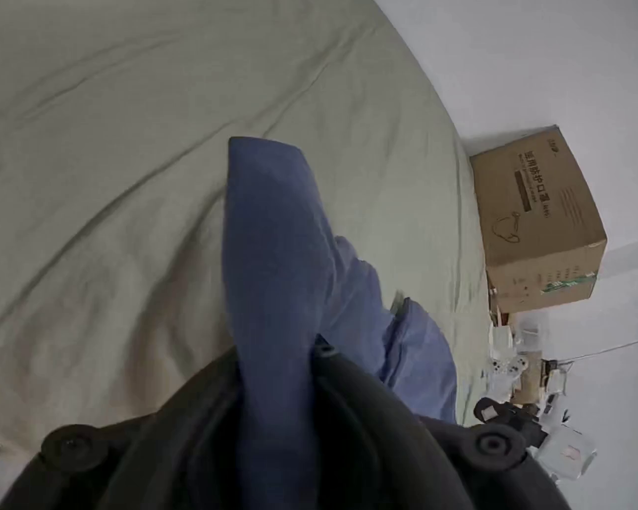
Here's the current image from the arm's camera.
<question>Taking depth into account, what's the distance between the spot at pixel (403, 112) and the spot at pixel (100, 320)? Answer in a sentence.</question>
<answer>The estimated distance from the spot at pixel (100, 320) to the spot at pixel (403, 112) is 582 mm.</answer>
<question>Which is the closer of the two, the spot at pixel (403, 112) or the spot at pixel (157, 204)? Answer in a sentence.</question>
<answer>Between the spot at pixel (403, 112) and the spot at pixel (157, 204), the one that comes first in depth is the spot at pixel (157, 204).</answer>
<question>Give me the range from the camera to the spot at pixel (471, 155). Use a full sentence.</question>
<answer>The camera's distance to the spot at pixel (471, 155) comes out to 1217 mm.</answer>
